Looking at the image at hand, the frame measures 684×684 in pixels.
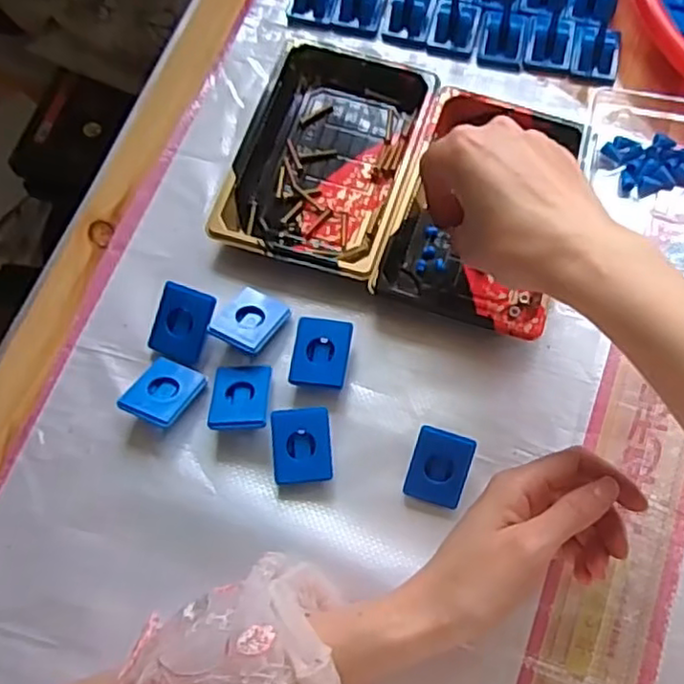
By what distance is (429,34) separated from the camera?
50.9cm

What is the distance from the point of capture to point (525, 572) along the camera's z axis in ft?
0.957

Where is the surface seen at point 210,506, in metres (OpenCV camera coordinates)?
(-0.074, 0.099, 0.392)

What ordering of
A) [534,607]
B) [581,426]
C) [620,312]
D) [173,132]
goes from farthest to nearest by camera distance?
1. [173,132]
2. [581,426]
3. [534,607]
4. [620,312]

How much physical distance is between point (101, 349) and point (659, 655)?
385mm

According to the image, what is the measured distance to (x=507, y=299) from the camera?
424 millimetres

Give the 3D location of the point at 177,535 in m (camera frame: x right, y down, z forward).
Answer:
(-0.092, 0.115, 0.388)

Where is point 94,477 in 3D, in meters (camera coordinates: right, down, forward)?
(-0.144, 0.085, 0.412)

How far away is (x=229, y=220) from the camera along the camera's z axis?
45.9 centimetres

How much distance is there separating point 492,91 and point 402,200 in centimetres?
13.5

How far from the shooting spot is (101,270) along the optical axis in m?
0.465

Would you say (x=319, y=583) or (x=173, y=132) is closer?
(x=319, y=583)

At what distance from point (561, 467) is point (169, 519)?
227mm

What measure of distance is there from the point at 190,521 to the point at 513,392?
0.210 m

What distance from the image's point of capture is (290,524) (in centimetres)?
38.6

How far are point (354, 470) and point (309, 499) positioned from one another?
0.032m

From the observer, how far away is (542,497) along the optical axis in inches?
12.53

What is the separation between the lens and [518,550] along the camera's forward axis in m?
0.295

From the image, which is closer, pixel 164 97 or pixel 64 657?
pixel 64 657

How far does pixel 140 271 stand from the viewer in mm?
458

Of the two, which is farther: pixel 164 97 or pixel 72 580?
pixel 164 97

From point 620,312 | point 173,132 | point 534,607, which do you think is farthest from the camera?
point 173,132

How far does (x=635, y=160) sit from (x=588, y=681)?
1.123 feet
